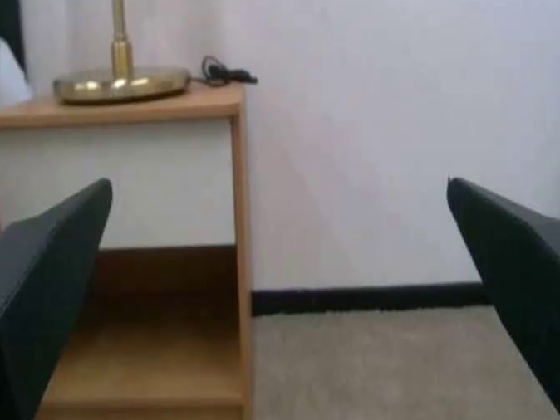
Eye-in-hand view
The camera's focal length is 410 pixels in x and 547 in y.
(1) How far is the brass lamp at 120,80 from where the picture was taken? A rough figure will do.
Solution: 59 centimetres
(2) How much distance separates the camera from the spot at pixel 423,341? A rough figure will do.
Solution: 92 centimetres
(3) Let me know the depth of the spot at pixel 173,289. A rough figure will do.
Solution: 95 centimetres
